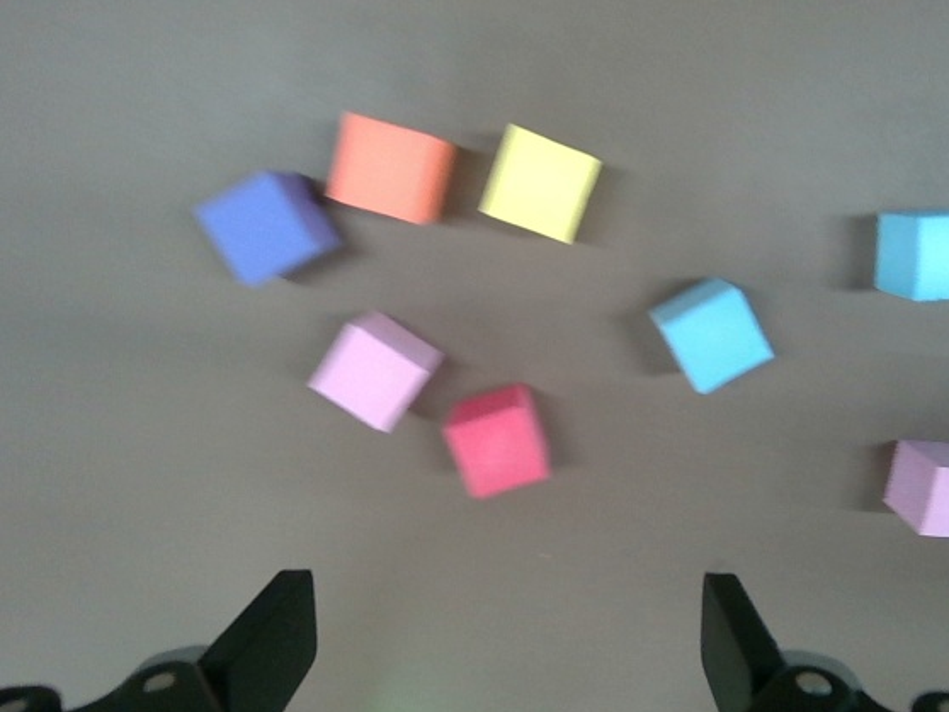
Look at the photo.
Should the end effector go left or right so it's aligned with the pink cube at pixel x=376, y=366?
Left
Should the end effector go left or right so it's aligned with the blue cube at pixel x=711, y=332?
Right
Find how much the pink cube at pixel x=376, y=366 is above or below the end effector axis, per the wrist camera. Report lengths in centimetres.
Up 3.0 cm
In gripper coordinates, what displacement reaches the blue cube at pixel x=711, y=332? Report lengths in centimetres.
Right 12.8 cm, up 5.5 cm, forward 32.2 cm
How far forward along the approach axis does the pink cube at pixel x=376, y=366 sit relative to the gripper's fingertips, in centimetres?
32.5 cm
